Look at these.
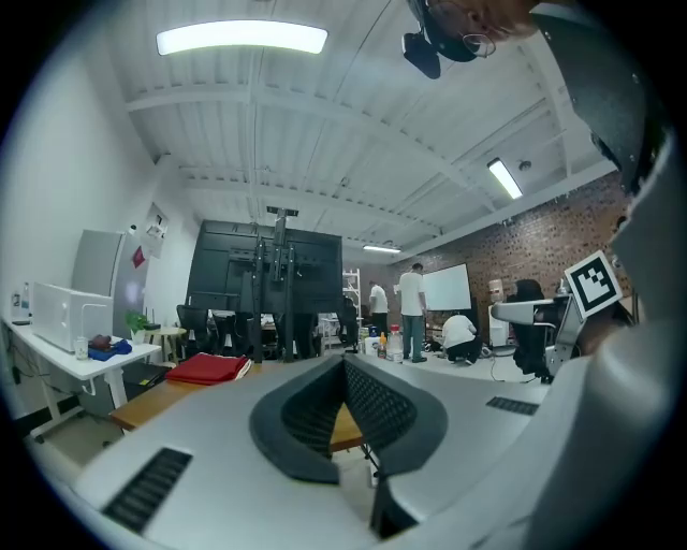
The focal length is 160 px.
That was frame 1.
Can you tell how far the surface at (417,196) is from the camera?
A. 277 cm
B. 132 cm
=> A.
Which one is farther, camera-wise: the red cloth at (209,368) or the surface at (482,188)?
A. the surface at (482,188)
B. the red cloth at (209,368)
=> A.
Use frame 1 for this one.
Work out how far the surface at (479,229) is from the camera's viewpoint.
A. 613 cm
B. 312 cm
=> B.
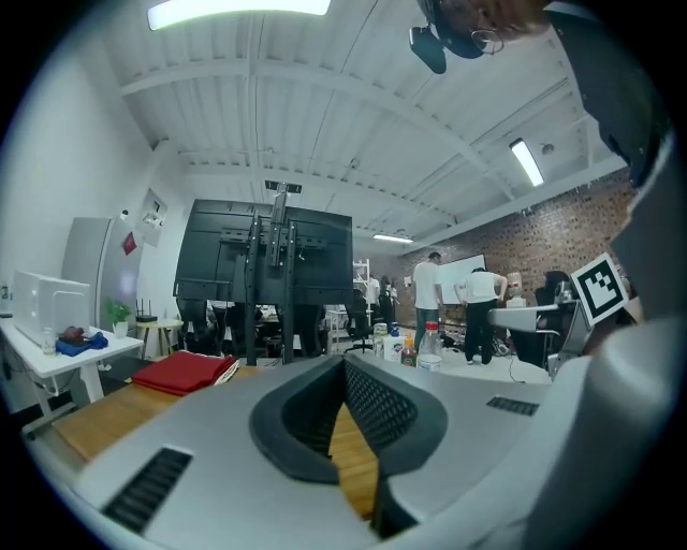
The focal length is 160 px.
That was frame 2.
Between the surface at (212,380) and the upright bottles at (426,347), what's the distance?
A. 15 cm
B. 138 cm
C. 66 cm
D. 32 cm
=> C.
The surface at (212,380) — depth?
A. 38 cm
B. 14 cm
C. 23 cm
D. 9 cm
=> A.
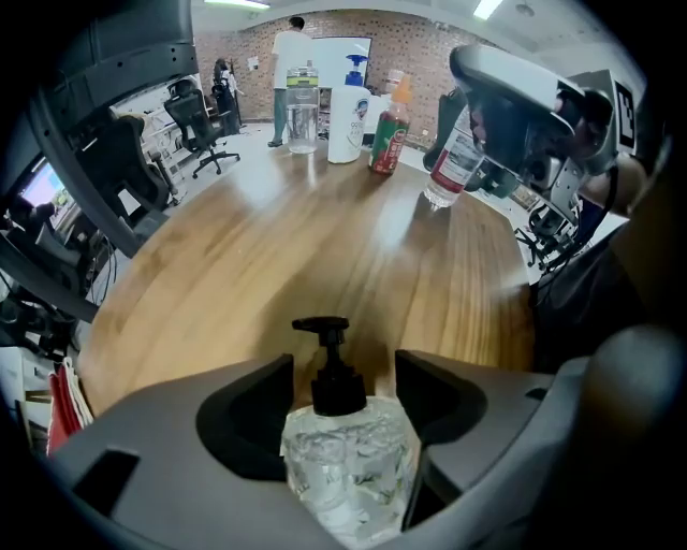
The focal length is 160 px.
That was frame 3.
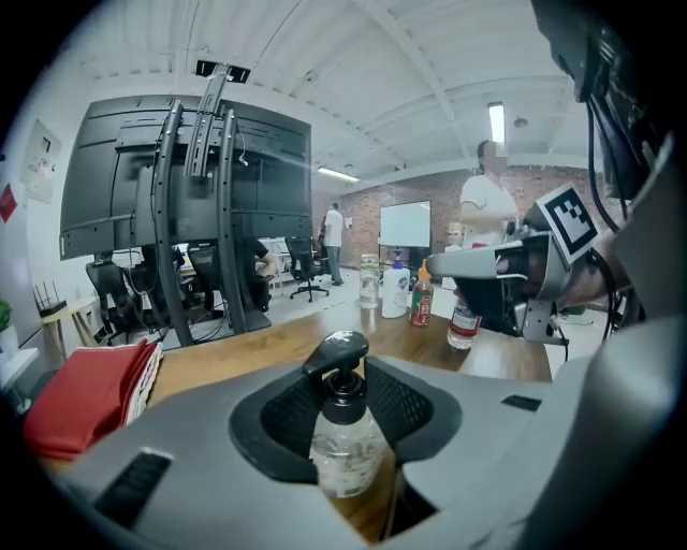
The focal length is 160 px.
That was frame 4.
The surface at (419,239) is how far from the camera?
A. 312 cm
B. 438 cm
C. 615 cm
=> A.
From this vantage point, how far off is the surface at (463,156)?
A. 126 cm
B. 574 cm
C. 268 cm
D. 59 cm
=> C.
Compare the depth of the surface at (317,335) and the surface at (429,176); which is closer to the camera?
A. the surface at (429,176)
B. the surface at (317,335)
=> B.
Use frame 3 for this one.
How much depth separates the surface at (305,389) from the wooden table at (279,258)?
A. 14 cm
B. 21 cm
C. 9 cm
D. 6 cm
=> D.
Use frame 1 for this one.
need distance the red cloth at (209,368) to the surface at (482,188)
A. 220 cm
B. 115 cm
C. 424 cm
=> C.
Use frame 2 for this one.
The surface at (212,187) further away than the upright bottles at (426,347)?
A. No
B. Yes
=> B.
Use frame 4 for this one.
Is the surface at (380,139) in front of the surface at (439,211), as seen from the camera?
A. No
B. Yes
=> B.
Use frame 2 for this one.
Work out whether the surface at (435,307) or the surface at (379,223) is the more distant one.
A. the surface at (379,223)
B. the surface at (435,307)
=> A.
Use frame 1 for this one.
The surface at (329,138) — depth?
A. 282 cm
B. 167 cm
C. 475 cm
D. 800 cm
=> B.
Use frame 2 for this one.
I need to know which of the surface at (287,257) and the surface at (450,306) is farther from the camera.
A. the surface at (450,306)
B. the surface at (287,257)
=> A.
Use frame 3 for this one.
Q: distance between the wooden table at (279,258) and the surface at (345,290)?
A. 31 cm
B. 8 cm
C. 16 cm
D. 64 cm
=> B.
